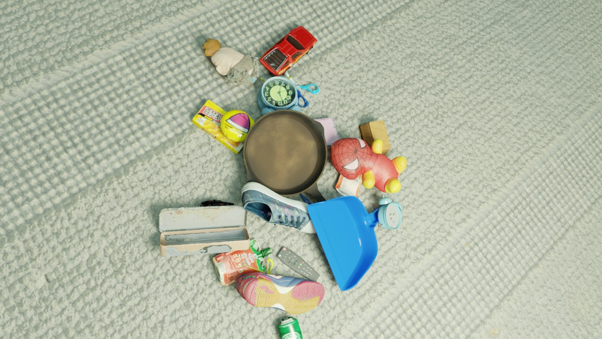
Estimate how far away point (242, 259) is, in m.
1.077
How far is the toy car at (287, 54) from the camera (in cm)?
127.3
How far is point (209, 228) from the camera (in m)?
1.014
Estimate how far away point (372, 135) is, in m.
1.240
